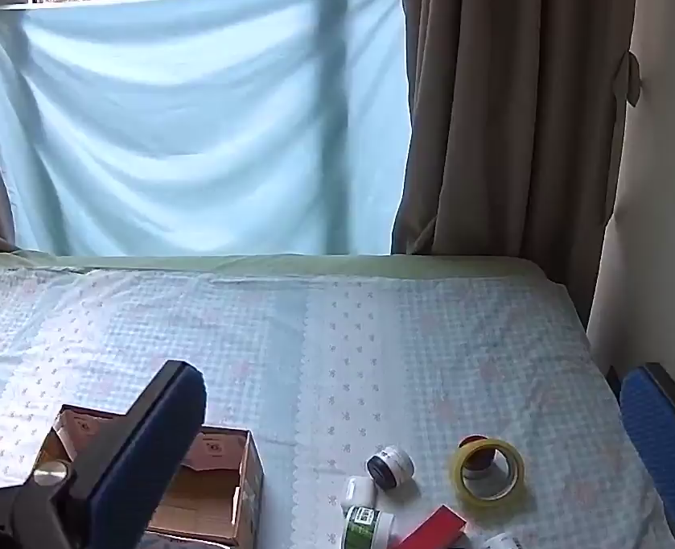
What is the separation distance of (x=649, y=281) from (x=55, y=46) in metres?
1.571

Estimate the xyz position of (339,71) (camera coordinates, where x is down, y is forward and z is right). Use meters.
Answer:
(-0.482, 1.111, -0.003)

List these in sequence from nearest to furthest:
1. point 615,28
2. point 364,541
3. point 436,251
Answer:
point 364,541
point 615,28
point 436,251

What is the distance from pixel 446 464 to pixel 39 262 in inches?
43.99

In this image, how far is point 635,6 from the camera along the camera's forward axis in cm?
73.9

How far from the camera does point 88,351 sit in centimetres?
90.6

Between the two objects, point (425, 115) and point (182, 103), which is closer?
point (425, 115)

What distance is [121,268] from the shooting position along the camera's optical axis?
3.694 feet

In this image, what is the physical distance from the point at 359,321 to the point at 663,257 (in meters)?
0.604

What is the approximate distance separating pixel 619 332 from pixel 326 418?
0.687m

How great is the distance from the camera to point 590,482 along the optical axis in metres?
0.601

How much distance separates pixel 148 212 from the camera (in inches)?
53.28

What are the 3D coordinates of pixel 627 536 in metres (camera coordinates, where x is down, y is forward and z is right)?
(0.368, 0.513, 0.371)

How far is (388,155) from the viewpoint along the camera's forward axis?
1.225 meters

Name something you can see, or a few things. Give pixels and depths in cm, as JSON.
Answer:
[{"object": "bed", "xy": [409, 320], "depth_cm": 93.7}]

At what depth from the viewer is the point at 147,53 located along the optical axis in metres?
1.105

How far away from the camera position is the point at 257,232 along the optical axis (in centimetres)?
136.7

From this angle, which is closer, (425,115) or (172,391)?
(172,391)
